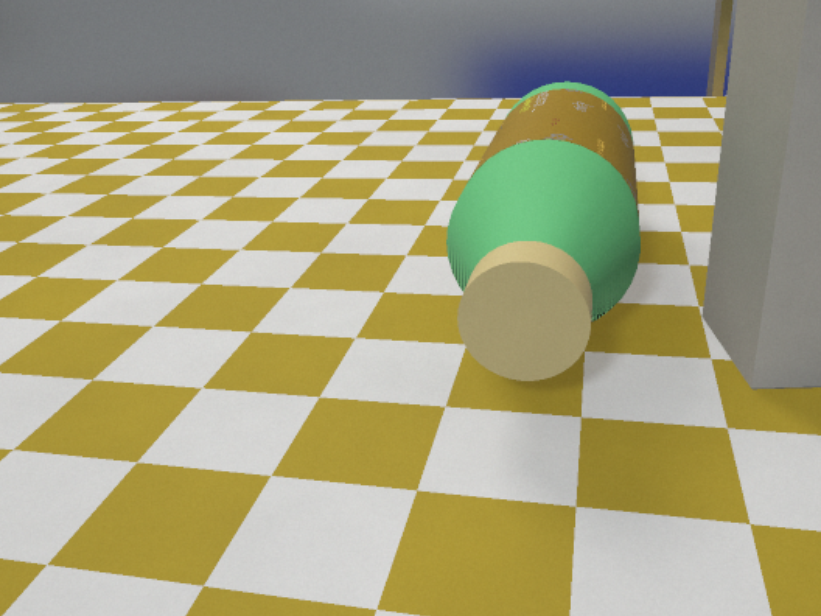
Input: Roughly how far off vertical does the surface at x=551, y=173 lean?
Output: 65°
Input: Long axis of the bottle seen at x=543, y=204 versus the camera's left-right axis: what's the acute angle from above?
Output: 77°
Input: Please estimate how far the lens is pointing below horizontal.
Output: 25°
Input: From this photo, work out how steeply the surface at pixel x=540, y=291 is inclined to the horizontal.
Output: 90°
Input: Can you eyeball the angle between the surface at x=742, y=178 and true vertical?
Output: 0°
